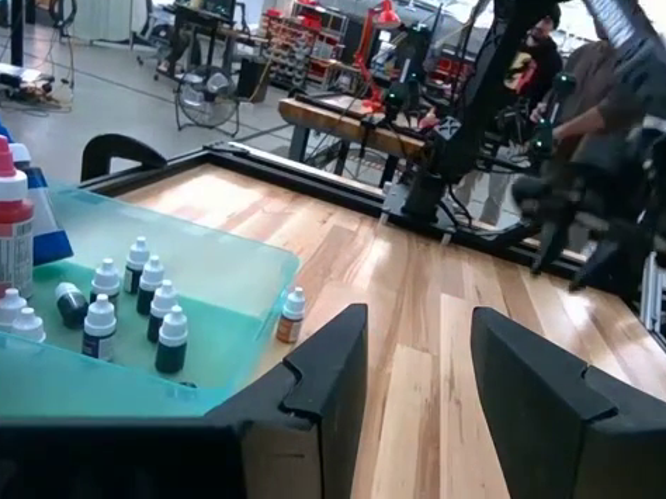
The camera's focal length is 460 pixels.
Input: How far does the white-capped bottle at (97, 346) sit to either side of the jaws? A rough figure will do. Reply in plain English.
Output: That's 20 cm left.
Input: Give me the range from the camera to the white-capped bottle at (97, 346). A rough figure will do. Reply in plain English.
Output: Its depth is about 30 cm.
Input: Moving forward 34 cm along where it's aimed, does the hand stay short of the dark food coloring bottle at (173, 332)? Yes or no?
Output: no
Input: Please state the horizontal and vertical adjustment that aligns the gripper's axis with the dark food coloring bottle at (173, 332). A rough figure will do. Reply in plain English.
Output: Jog 15 cm left and 10 cm down.
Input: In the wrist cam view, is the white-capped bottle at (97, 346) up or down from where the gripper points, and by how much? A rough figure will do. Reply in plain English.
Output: Jog 11 cm down.
